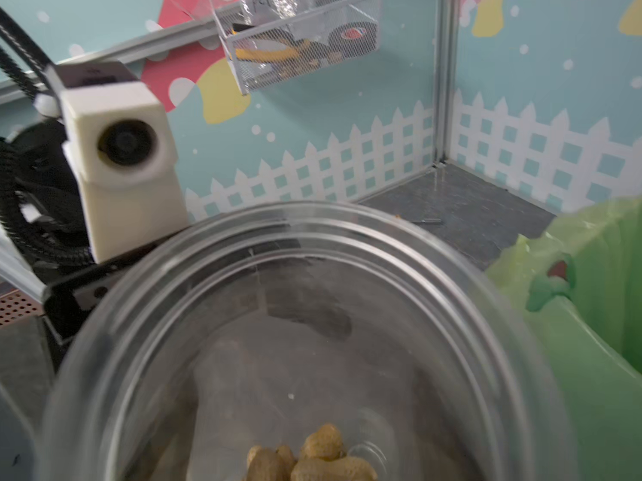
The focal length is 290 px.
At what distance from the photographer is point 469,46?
65.0 centimetres

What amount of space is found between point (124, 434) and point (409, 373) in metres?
0.070

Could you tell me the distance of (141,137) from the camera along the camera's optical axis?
0.108 metres

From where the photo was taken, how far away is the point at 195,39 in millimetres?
478

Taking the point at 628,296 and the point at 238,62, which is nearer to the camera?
the point at 628,296

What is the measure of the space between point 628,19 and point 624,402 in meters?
0.534

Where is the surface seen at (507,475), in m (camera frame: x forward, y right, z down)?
(0.065, 0.038, 0.045)

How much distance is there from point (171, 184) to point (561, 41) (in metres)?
0.662

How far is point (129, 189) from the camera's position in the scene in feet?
0.387

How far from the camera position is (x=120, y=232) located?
0.127 m

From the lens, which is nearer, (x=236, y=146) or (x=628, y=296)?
(x=628, y=296)

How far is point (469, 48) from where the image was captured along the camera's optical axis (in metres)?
0.653

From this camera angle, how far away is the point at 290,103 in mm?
621

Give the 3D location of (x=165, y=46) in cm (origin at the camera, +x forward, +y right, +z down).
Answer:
(46.5, -27.1, -31.3)

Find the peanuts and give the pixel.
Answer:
(314, 464)

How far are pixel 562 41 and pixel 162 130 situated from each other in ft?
2.169

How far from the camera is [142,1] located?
44.3 cm

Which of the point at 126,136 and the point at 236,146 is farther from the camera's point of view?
the point at 236,146
